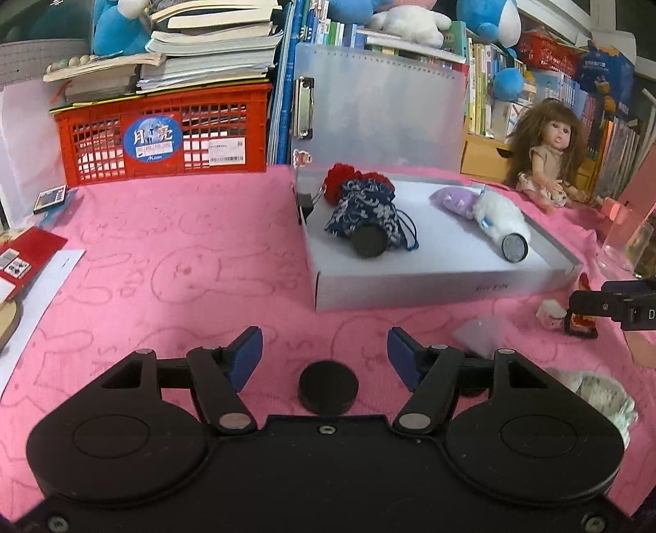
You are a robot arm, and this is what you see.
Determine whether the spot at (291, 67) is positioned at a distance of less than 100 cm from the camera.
Yes
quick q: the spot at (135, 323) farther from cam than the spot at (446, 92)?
No
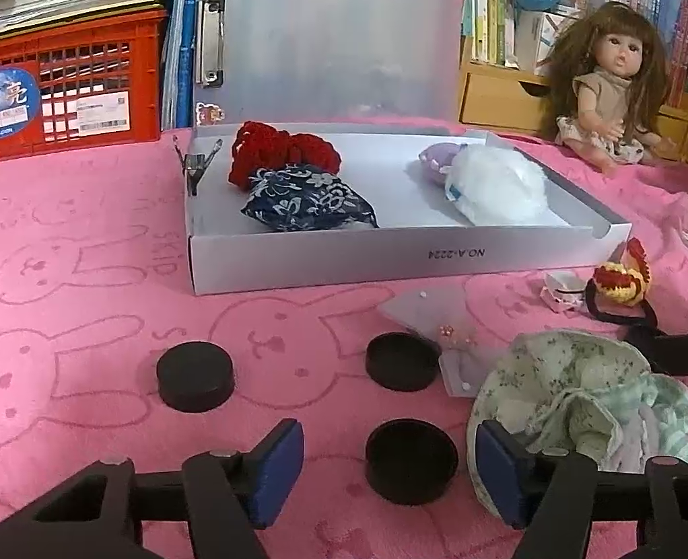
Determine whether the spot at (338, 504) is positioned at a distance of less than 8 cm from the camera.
No
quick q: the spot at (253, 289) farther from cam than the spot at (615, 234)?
No
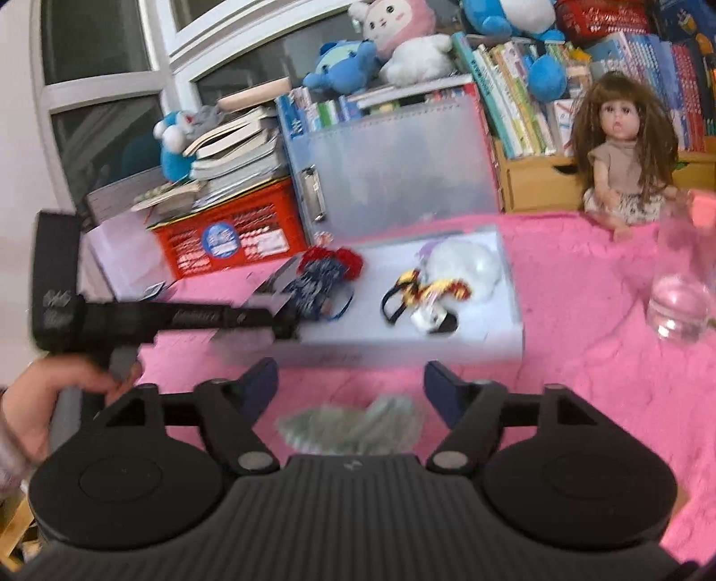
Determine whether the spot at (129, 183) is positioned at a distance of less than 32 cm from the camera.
No
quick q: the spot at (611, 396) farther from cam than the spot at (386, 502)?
Yes
